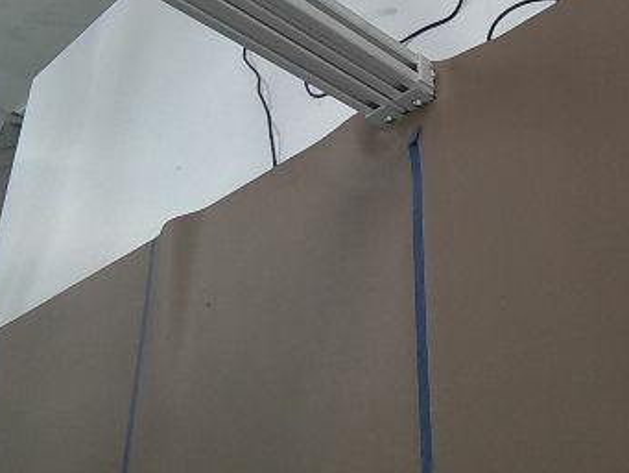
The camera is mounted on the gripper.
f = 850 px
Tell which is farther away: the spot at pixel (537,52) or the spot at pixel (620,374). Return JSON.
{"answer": "spot at pixel (537,52)"}
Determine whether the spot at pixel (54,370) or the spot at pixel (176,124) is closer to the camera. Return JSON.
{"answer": "spot at pixel (54,370)"}
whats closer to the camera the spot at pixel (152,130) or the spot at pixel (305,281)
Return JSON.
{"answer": "spot at pixel (305,281)"}
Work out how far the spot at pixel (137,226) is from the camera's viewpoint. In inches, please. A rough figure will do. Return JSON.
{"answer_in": 50}
